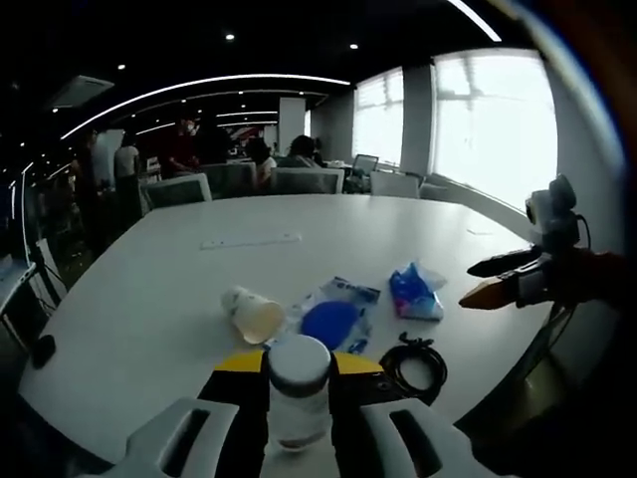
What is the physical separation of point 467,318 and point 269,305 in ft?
1.293

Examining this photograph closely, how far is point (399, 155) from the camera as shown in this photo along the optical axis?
9.838ft

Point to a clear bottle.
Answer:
(300, 392)

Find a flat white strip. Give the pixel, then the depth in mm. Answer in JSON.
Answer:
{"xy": [251, 241], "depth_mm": 632}

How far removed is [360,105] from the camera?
371.1cm

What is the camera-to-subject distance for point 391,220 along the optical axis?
2.662 feet

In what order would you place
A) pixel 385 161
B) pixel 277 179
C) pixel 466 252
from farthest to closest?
pixel 385 161
pixel 277 179
pixel 466 252

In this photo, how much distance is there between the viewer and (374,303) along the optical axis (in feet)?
1.231

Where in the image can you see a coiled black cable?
(416,368)

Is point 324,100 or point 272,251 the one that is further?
point 324,100

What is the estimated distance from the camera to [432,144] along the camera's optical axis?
7.395 ft

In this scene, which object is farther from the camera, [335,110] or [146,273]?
[335,110]

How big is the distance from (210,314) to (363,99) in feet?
16.057

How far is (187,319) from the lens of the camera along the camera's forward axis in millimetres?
340

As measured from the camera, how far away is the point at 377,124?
3370mm

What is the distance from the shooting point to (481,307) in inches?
5.77

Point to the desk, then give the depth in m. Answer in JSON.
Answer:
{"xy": [180, 289], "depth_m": 0.416}

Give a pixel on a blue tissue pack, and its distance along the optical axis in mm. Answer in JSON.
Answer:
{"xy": [416, 295], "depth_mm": 370}

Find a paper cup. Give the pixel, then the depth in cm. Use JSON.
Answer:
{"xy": [251, 313], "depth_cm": 29.1}

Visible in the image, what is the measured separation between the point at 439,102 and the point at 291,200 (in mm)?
2742

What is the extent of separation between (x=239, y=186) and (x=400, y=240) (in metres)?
1.335

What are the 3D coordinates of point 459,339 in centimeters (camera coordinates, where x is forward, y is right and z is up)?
(29.1, 27.6, -15.8)

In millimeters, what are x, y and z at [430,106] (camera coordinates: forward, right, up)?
(2017, 1679, 2031)
